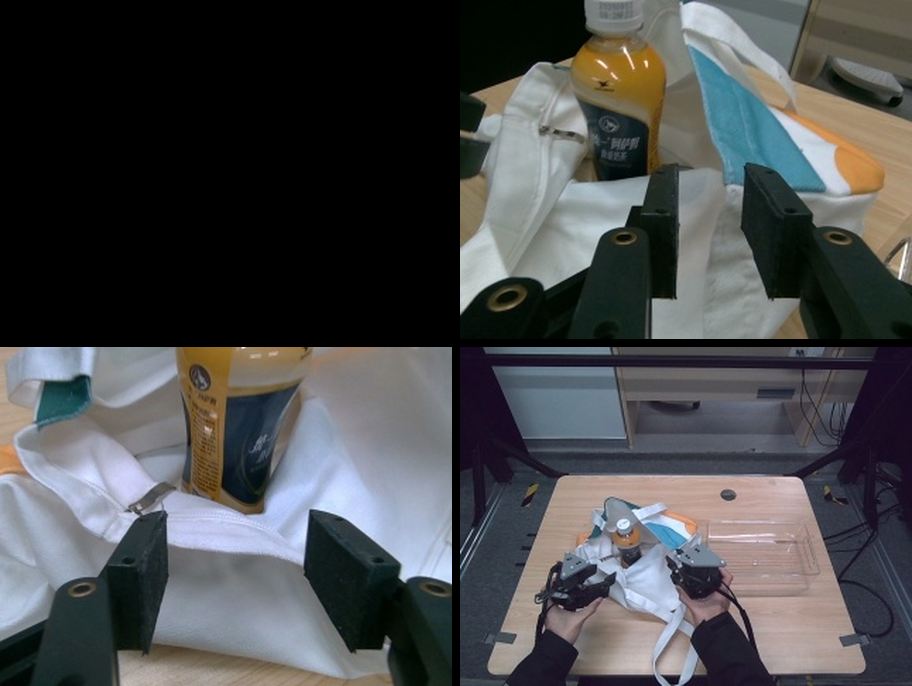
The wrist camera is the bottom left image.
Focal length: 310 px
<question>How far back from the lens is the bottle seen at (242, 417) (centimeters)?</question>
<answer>I'd say 13.9 cm.</answer>
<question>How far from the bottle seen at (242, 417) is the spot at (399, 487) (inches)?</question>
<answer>Straight line: 5.4 in.</answer>
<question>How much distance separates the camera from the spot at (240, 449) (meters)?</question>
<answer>That's 0.156 m.</answer>
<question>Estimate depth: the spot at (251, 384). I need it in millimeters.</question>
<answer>Its depth is about 124 mm.</answer>
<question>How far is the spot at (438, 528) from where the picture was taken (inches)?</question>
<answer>Its depth is about 8.4 in.</answer>
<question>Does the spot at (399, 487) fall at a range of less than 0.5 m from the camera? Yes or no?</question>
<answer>Yes</answer>
